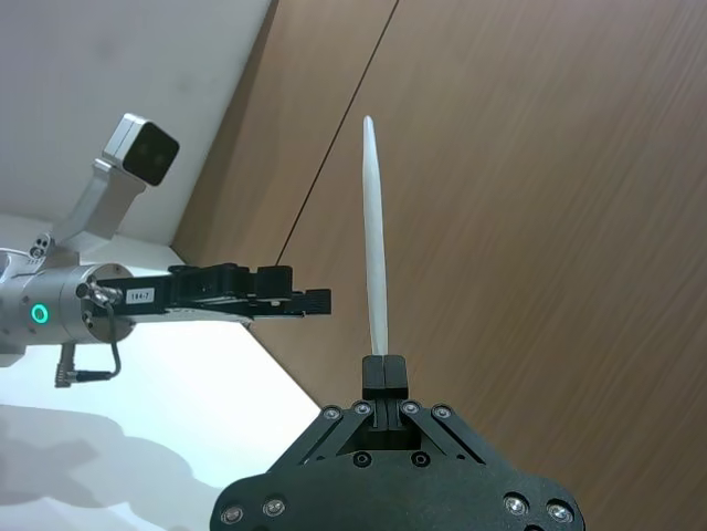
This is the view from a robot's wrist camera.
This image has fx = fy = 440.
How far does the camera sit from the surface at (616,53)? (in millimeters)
472 mm.
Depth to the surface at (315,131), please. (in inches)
30.4 in.
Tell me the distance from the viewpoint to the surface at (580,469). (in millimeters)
435 mm.
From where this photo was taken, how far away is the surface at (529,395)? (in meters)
0.477 m.
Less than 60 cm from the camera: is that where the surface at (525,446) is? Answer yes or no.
Yes.
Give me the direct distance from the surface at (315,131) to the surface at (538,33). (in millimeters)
386 mm.
